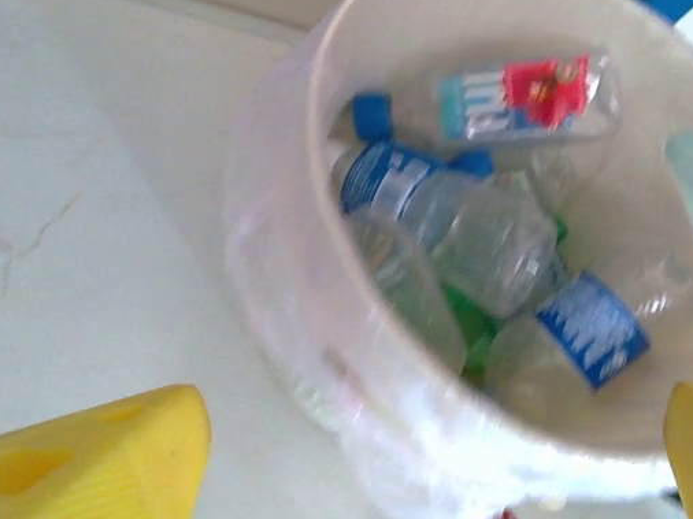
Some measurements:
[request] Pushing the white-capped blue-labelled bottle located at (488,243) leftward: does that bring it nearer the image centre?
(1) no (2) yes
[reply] 2
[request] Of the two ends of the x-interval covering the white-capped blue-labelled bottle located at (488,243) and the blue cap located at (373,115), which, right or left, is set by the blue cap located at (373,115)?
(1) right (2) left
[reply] 2
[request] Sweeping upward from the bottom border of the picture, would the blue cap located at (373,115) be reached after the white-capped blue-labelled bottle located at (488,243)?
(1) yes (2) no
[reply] 1
